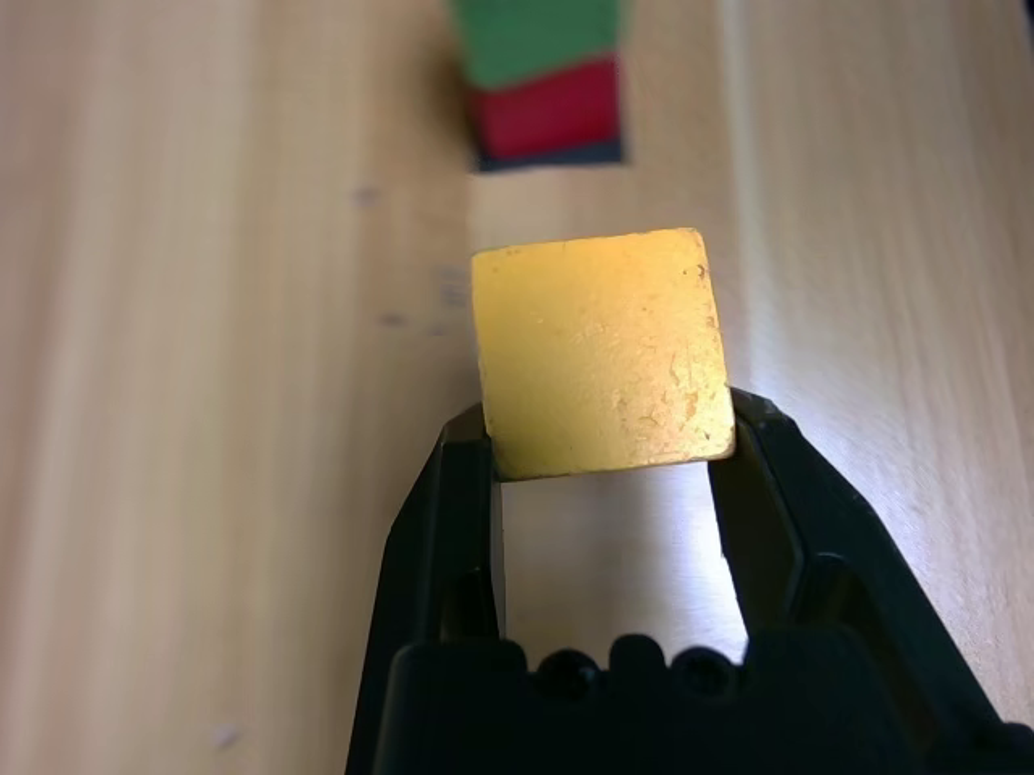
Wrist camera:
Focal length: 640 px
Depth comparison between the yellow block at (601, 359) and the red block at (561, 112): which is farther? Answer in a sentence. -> Between the yellow block at (601, 359) and the red block at (561, 112), the more distant from the lens is the red block.
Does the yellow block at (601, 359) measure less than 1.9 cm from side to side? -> Nope
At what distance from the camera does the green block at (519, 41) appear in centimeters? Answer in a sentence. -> The depth of the green block at (519, 41) is 15.9 cm.
